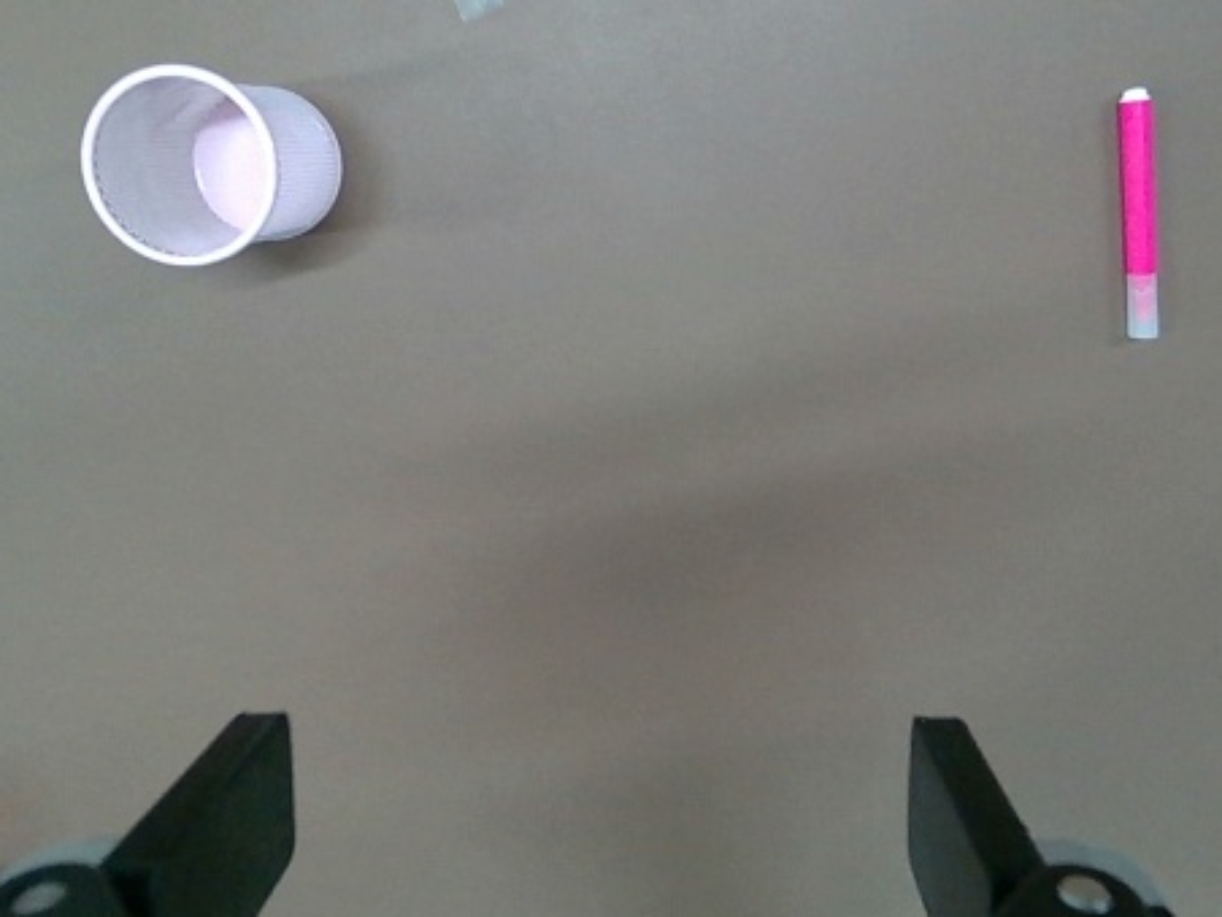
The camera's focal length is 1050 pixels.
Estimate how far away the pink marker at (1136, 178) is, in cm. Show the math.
Physical size ~ 13.3 cm
Edge pixels: (1134, 87), (1142, 339)
Size in pixels = sqrt((1142 - 1134)**2 + (339 - 87)**2) = 252 px
Distance = focal length * physical size / size in pixels = 1050 * 13.3 / 252 = 55.4 cm
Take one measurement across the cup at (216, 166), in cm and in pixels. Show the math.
Physical size ~ 11.8 cm
Edge pixels: (82, 166), (339, 166)
Size in pixels = 339 - 82 = 257 px
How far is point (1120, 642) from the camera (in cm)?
60.0
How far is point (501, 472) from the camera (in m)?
0.592
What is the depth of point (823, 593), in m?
0.600
